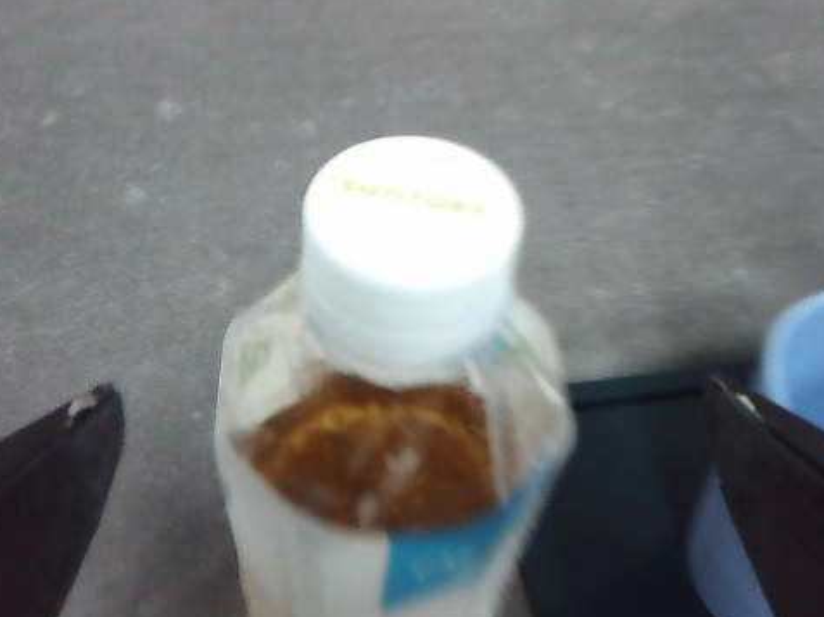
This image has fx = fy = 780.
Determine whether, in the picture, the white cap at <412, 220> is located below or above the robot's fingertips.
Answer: Above
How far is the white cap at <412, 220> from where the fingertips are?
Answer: Approximately 36 millimeters
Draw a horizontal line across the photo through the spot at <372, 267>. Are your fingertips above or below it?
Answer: Below
